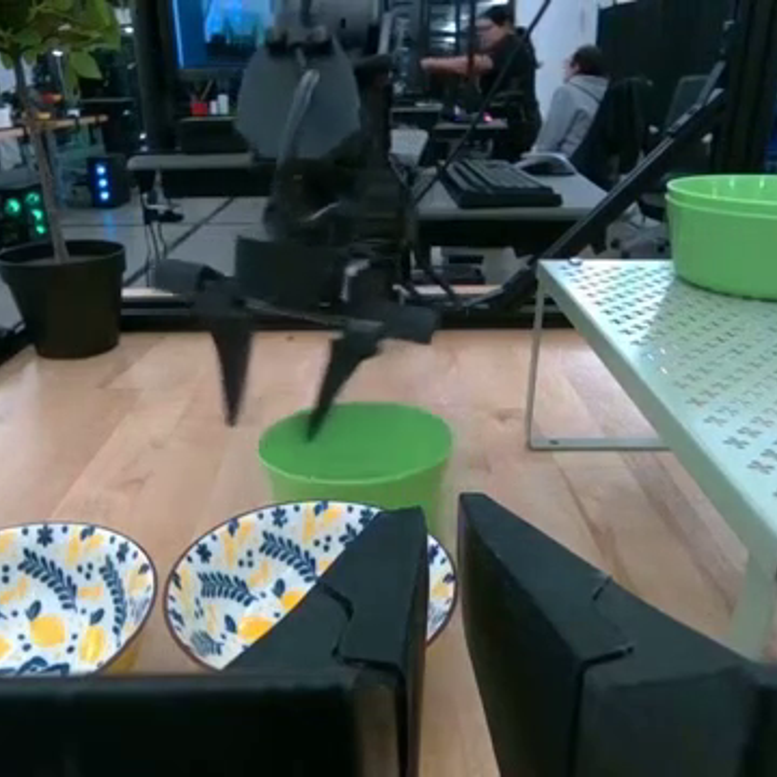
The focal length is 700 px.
**How far is the green bowl near (762, 257) from the end effector fingertips? Round it.**
Something like 32 cm.

**Would moving the gripper 30 cm in its pointing direction leave it still before the patterned bowl near (20, 603)? Return a boolean.**
False

**Which way, and how far, should the hand shift sideways to be centered on the patterned bowl near (20, 603)? Round it.**
Best guess: 17 cm left.

**which way in the cam pic up or down so the jaws face the patterned bowl near (20, 603)**
Down, in the camera frame.

